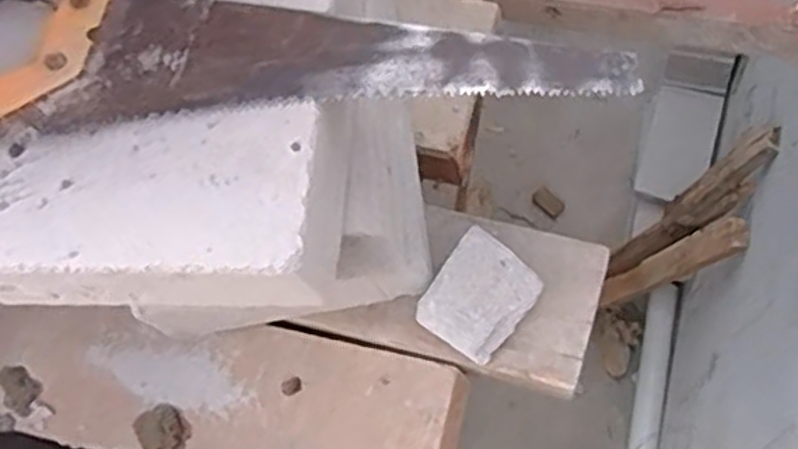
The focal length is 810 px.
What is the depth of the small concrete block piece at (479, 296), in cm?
58.5
